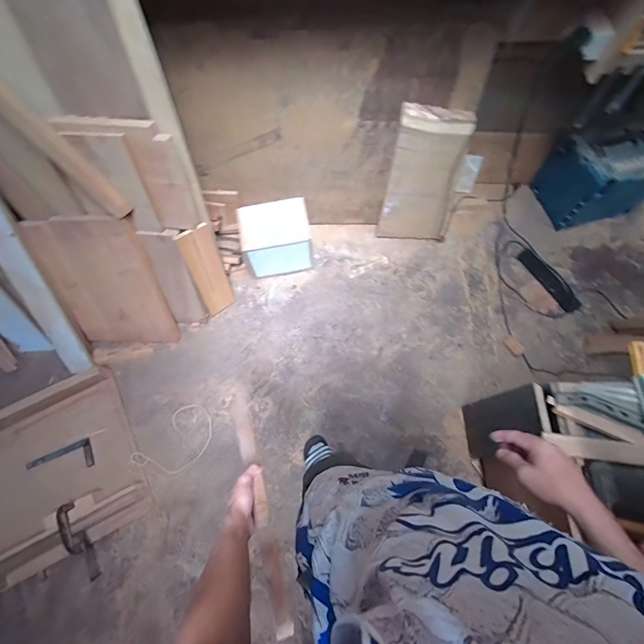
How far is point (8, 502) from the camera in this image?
4.733 feet

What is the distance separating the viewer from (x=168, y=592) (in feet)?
4.283

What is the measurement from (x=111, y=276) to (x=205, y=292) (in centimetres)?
37.0

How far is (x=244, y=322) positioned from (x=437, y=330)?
3.052 ft

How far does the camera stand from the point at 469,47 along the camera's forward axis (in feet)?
4.047

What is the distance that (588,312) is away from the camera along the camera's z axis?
172.0 cm

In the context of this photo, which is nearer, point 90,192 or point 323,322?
point 90,192

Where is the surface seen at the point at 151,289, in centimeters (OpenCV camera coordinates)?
(-73.4, -14.0, 149.3)

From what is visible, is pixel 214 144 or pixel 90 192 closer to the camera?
pixel 90 192

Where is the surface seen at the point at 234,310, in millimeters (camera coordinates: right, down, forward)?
(-430, -56, 1706)

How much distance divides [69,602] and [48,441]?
0.622 metres

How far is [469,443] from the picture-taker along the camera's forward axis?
1439 mm

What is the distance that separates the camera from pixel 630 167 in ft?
5.396

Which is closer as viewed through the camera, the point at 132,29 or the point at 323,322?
the point at 132,29

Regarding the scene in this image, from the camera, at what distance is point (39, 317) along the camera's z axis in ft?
4.853

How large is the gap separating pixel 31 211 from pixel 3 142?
0.777ft

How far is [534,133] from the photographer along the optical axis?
162.9cm

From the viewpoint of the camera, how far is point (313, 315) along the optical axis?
1685 millimetres

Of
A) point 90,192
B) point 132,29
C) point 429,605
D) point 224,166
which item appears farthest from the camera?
point 224,166

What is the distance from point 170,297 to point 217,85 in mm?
869

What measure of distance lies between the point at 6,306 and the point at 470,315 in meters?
2.131

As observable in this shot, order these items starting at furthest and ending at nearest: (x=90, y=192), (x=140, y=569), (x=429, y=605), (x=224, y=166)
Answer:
(x=224, y=166)
(x=140, y=569)
(x=90, y=192)
(x=429, y=605)

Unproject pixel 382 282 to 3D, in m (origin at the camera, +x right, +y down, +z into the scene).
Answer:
(0.305, -0.199, 1.733)
